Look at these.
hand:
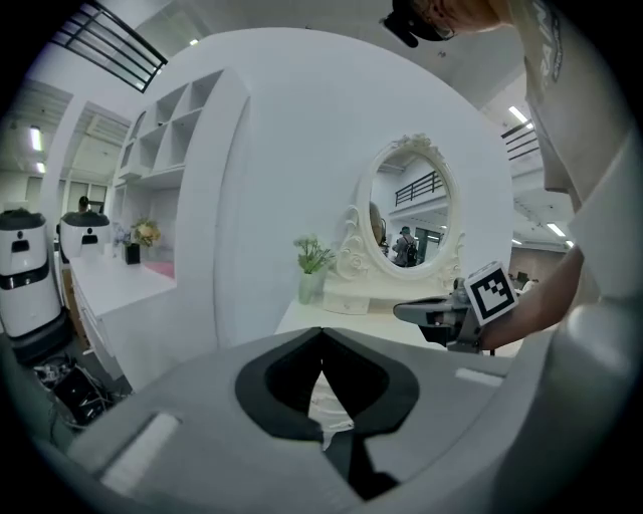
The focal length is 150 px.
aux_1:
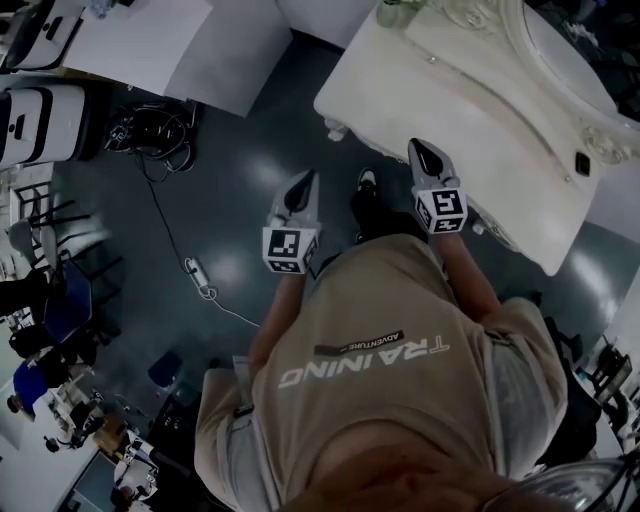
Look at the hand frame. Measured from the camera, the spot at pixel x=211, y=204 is 27 inches away.
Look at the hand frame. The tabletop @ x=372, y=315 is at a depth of 23 inches.
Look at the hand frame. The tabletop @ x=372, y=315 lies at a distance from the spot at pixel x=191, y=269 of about 34 inches.
